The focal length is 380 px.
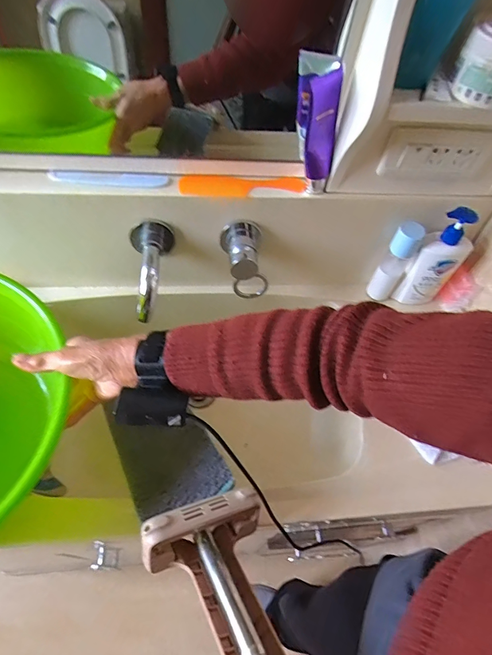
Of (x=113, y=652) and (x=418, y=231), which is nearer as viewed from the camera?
(x=418, y=231)

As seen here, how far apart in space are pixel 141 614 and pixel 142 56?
1.81m

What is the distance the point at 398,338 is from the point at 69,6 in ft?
4.86

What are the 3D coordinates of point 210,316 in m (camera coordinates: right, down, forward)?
(-0.067, -0.021, 0.704)

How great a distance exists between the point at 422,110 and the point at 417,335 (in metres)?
0.29

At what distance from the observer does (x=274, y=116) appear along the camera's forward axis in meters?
0.98

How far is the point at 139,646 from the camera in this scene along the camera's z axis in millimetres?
1048

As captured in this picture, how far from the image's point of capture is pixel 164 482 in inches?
18.96

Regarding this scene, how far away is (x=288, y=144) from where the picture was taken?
904 millimetres

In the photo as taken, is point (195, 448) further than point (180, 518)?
Yes

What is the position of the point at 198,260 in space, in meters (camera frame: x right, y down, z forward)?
(-0.080, -0.112, 0.630)

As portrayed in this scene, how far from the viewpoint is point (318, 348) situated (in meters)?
0.34

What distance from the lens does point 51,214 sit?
549mm

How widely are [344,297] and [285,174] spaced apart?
0.26 m

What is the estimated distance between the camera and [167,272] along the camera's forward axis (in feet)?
2.15

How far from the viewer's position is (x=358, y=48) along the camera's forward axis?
17.86 inches

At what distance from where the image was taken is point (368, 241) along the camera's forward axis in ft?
2.12

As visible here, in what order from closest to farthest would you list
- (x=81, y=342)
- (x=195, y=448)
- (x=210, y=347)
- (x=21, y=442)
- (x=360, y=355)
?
1. (x=360, y=355)
2. (x=210, y=347)
3. (x=81, y=342)
4. (x=195, y=448)
5. (x=21, y=442)

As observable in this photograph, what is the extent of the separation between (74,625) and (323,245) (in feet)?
3.95

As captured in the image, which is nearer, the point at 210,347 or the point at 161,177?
the point at 210,347

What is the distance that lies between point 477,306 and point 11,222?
758mm

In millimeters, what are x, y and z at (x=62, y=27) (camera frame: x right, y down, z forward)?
(-598, -980, 1234)

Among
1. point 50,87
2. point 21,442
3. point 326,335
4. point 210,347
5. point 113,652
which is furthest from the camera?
point 113,652
